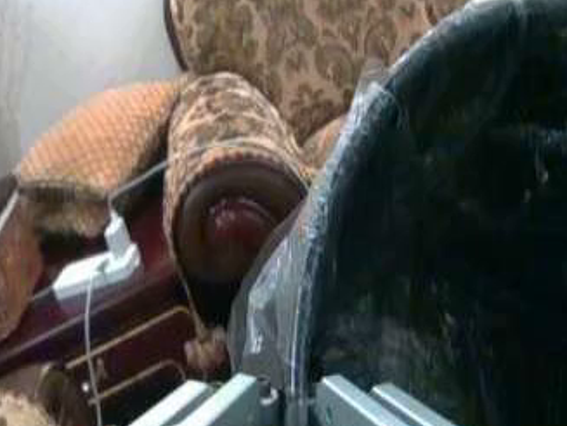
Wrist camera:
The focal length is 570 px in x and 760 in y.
what depth is the spot at pixel 212,335 at
Reply in plain English.
From the lens, the spot at pixel 212,335 is about 1.30 m away.
what depth is the spot at pixel 148,369 at
Reply in plain English.
From the lens, the spot at pixel 148,369 is about 1.38 m away.
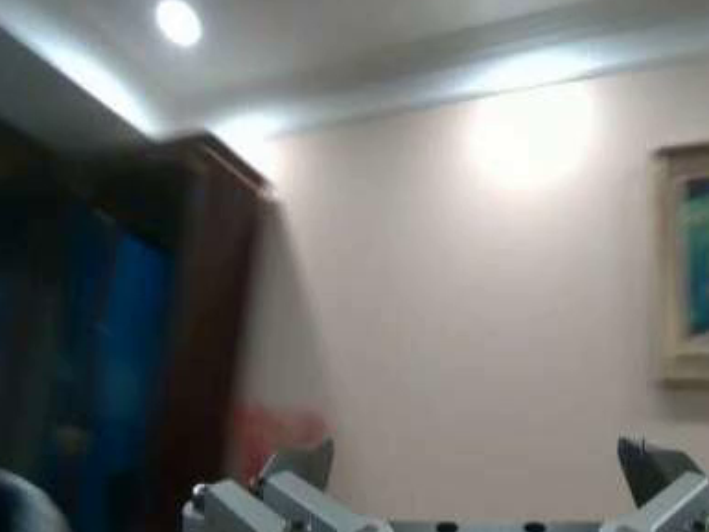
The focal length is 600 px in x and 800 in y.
what depth is the spot at pixel 306,300 at
Reply in plain English.
From the lens, the spot at pixel 306,300 is about 2.76 m away.
what depth is the spot at pixel 571,271 at
Reply in plain English.
From the lens, the spot at pixel 571,271 is about 2.17 m away.
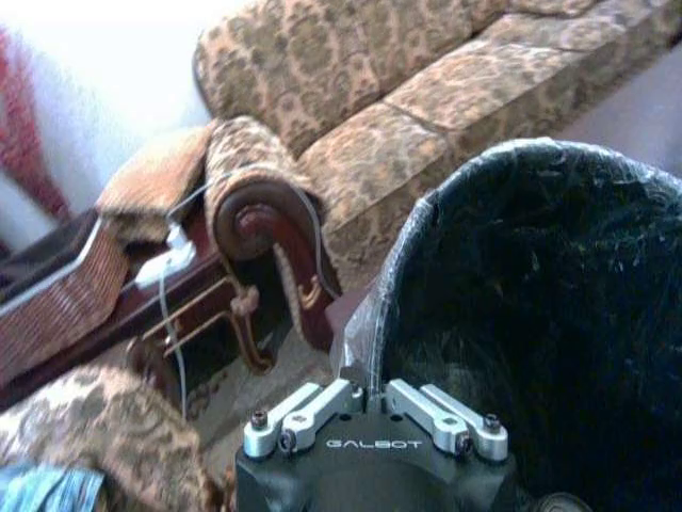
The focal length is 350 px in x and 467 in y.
what depth is the spot at pixel 503,65 at
Reply in plain English.
From the lens, the spot at pixel 503,65 is about 1.39 m away.
what depth is the spot at pixel 75,243 at
Reply in plain English.
From the lens, the spot at pixel 75,243 is about 1.18 m away.
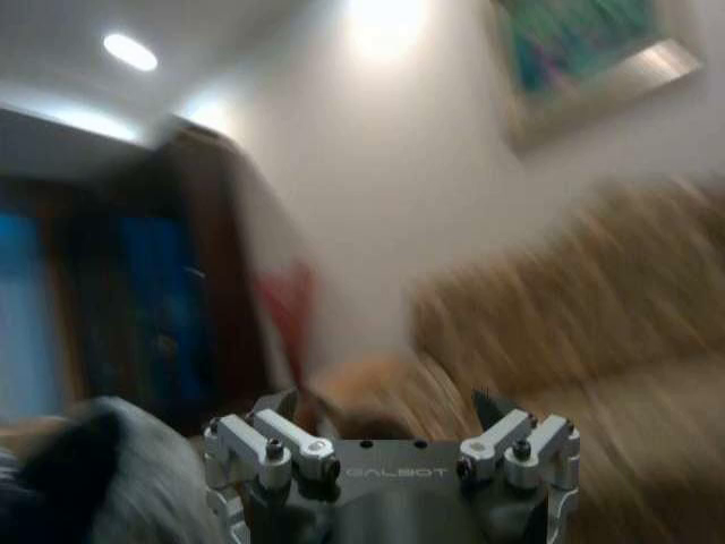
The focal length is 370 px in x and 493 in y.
what depth is the spot at pixel 329,248 at
Reply in plain English.
From the lens, the spot at pixel 329,248 is about 2.37 m away.
what depth is the spot at pixel 651,234 at
Reply in plain English.
From the lens, the spot at pixel 651,234 is about 1.41 m away.
